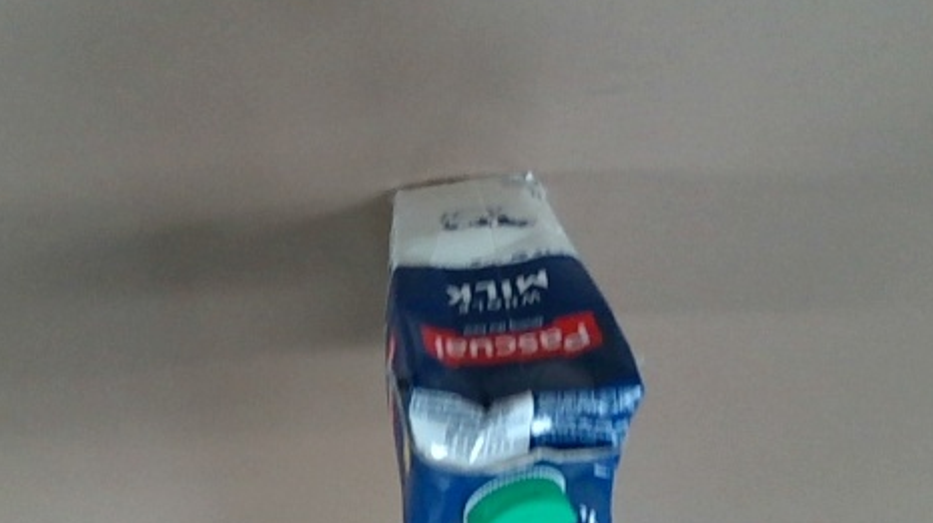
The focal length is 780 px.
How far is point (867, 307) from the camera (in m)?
0.42
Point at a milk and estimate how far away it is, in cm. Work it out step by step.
Pixel: (504, 397)
Edges: (389, 381), (632, 354)
Size in pixels = sqrt((632 - 389)^2 + (381 - 354)^2) = 244 px
Actual size ≈ 7.3 cm
Distance from the camera = focal length * actual size / size in pixels = 780 * 7.3 / 244 = 23.3 cm
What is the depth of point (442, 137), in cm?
38.2
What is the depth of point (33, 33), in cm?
36.4
